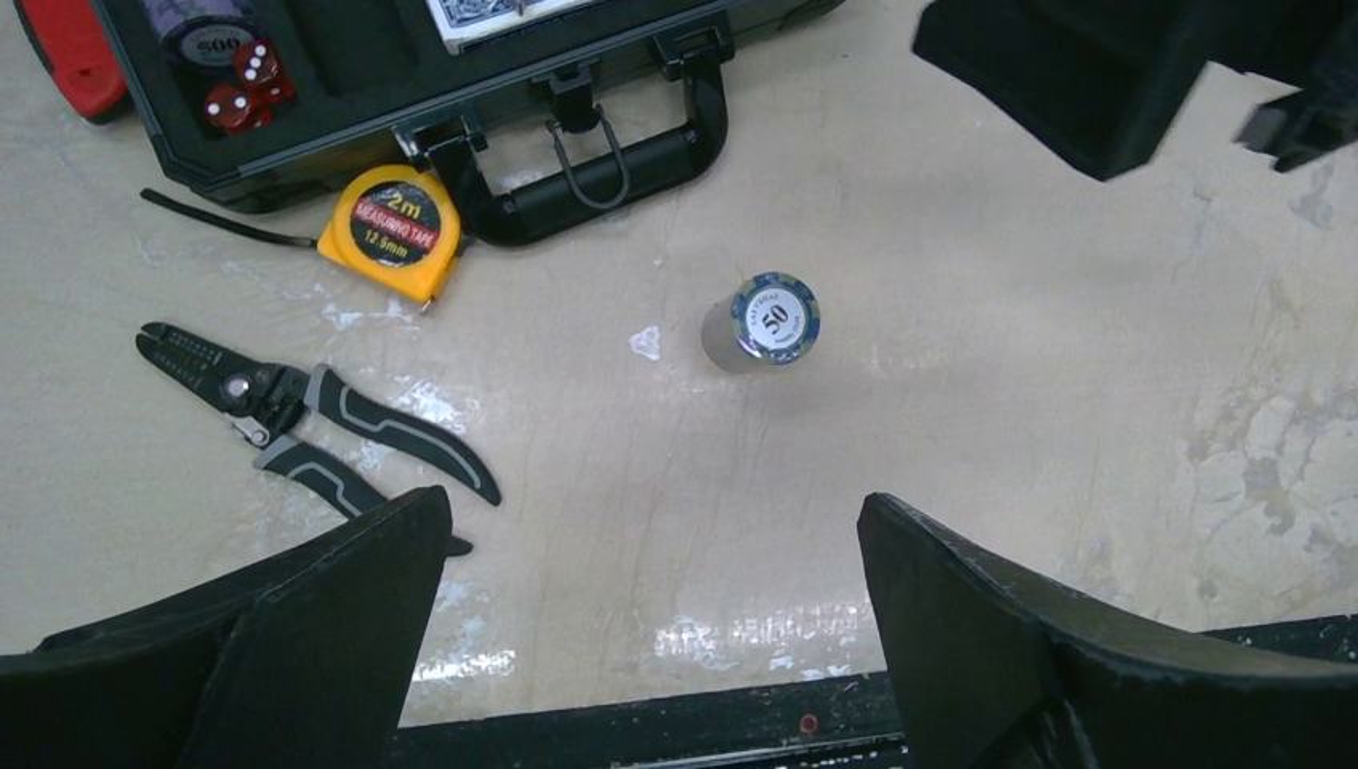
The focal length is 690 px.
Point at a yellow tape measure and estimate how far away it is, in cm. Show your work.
Location: (393, 231)
Edge pixels: (342, 198), (456, 252)
Size in the image = sqrt((456 - 342)^2 + (252 - 198)^2) = 126 px
Real size: about 5.6 cm
Distance from the camera = focal length * real size / size in the image = 690 * 5.6 / 126 = 30.7 cm
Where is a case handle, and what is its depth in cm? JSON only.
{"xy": [516, 217], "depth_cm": 32.3}
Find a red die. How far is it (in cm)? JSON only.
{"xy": [257, 60], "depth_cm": 28.3}
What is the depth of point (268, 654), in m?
0.082
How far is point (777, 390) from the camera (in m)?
0.363
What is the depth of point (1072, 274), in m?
0.392
